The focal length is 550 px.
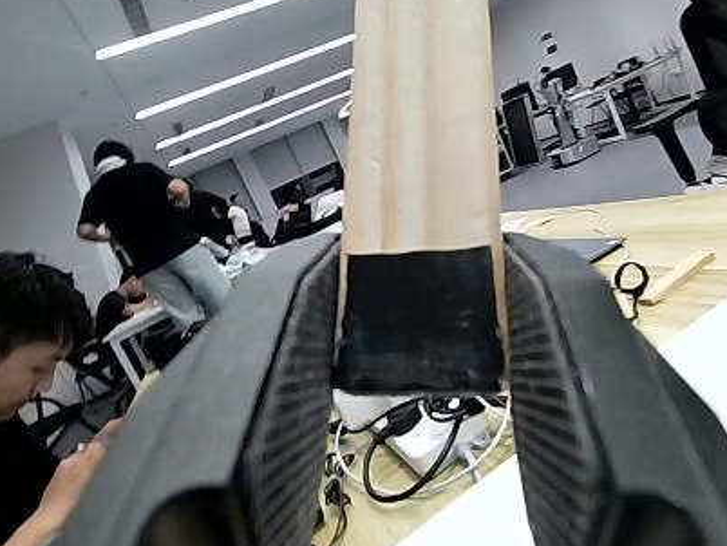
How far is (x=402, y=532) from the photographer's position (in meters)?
0.489

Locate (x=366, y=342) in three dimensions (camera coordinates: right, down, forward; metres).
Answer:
(0.001, 0.012, 0.095)

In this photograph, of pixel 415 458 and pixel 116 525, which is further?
pixel 415 458

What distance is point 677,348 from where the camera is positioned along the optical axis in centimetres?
52.0

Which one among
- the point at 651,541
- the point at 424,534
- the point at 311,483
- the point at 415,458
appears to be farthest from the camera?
the point at 415,458

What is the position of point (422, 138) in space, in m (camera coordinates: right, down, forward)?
(0.012, -0.027, 0.105)

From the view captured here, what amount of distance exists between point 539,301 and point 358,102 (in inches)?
2.31

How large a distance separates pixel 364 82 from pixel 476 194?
34 mm

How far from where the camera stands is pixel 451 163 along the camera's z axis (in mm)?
102

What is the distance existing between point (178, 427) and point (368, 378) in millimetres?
38

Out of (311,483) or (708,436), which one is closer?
(708,436)

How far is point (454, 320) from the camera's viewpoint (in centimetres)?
9.3

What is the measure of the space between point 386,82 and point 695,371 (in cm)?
48.6

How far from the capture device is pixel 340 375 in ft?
0.312

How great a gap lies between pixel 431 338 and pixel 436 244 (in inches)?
0.67

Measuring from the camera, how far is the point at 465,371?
0.091 meters

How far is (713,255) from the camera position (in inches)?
26.80

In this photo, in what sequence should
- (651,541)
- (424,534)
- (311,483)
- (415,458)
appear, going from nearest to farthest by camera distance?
1. (651,541)
2. (311,483)
3. (424,534)
4. (415,458)

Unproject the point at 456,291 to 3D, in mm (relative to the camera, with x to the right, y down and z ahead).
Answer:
(16, 3, 95)

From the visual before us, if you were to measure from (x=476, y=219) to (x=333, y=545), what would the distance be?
0.498m

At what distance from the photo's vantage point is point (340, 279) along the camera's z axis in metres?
0.099

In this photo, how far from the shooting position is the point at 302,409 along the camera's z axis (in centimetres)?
7.4
